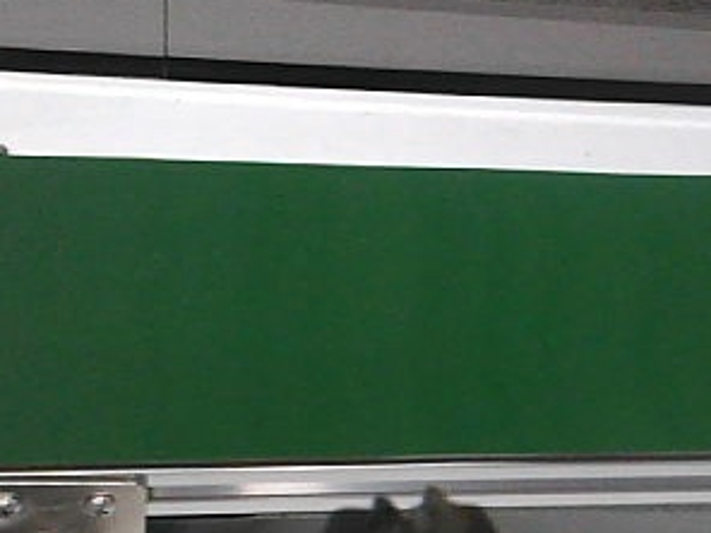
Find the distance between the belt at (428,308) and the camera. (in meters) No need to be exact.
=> Its depth is about 0.40 m.
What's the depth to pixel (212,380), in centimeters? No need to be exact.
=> About 36 cm from the camera.
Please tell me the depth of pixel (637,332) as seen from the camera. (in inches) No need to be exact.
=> Pixel (637,332) sits about 16 in away.
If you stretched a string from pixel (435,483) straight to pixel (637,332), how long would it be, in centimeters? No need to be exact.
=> My estimate is 10 cm.
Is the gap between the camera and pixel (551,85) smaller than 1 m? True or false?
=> True.
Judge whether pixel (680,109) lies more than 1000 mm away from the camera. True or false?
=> False.
